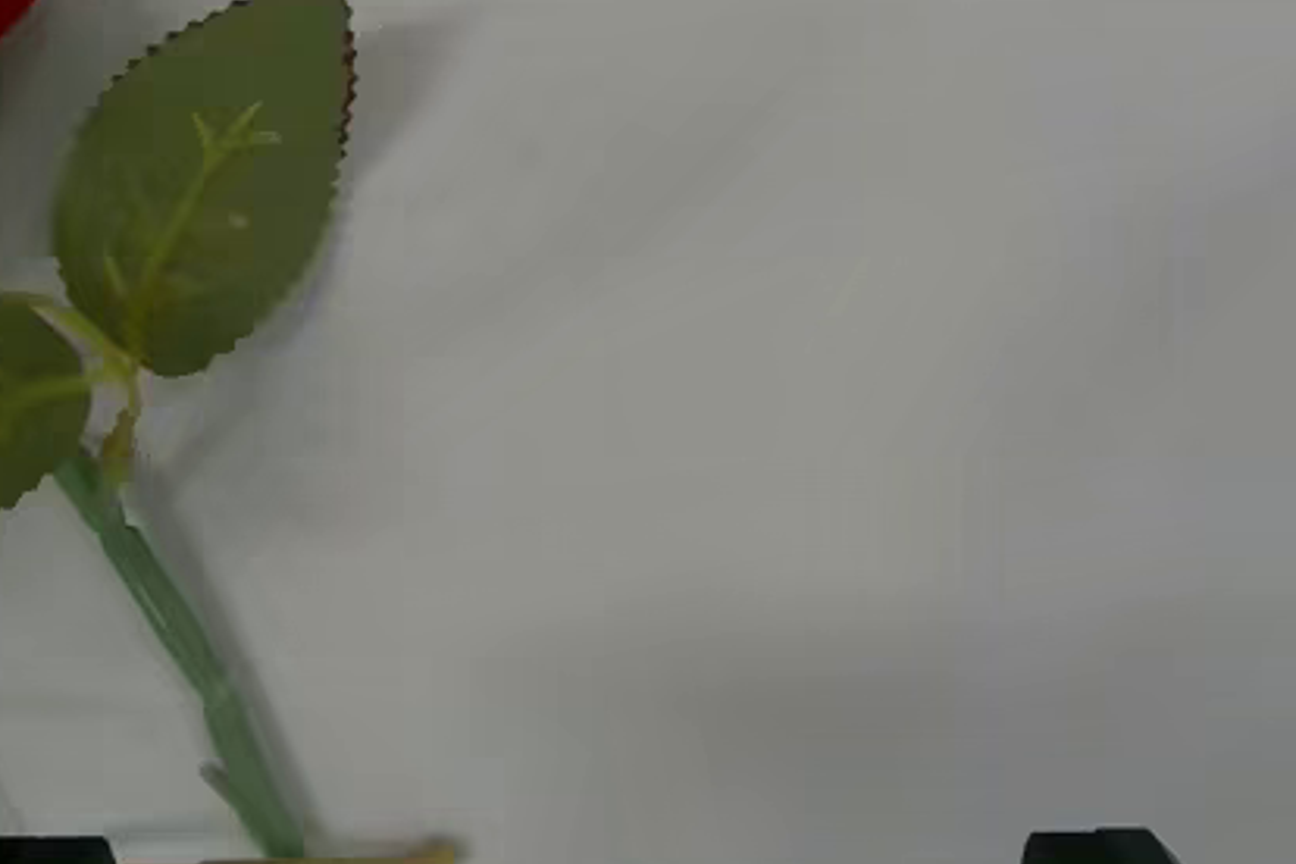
Operator: If a crop mistakenly cut the curling leaf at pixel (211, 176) out of the photo, which half was removed, left or right?
Robot: Left.
Operator: Which way, left or right, is the correct direction to pan the camera to centre the curling leaf?
Robot: Left.
